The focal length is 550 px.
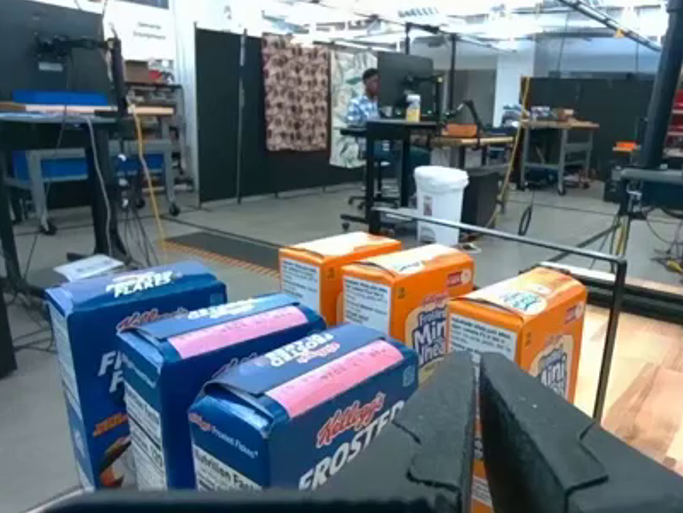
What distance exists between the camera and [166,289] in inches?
11.06

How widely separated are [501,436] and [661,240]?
16.173 feet

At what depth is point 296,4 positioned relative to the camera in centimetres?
590.8

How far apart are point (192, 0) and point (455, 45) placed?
2.514 m

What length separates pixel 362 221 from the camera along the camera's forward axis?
4.947 metres

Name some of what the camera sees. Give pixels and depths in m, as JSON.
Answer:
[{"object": "cereal", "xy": [407, 300], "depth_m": 0.306}]

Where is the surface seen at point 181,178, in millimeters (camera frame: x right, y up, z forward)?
(-1507, 743, 5657)

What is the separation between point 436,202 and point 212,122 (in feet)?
7.789

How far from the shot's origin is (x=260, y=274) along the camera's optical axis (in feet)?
11.969

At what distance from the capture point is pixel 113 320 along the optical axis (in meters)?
0.266

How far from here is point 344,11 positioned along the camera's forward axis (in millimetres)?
5851

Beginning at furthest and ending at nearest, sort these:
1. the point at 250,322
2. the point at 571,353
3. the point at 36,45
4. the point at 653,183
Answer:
the point at 36,45 > the point at 653,183 > the point at 571,353 > the point at 250,322

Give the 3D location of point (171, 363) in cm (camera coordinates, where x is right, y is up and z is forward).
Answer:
(-5.9, -3.8, 20.3)

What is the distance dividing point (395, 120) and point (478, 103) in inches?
63.73

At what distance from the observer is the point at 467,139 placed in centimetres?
506.8

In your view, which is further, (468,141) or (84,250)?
(468,141)

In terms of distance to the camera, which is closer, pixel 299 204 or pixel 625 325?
pixel 625 325

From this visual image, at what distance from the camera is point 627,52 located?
5167 mm
